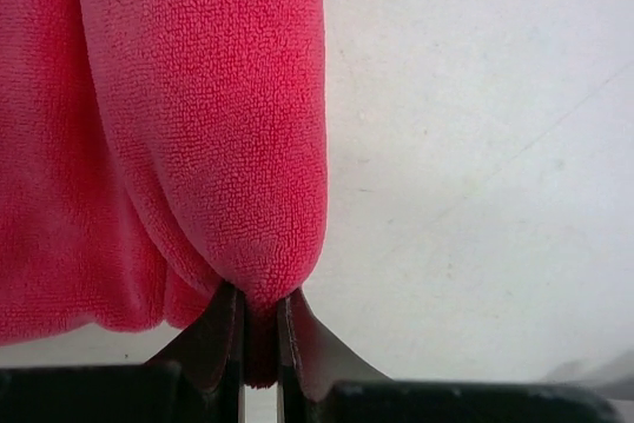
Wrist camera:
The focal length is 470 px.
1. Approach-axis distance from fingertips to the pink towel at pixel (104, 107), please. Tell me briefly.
Close to 1.0 in.
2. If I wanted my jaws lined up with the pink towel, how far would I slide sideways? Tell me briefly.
Just about 1.7 in to the left.
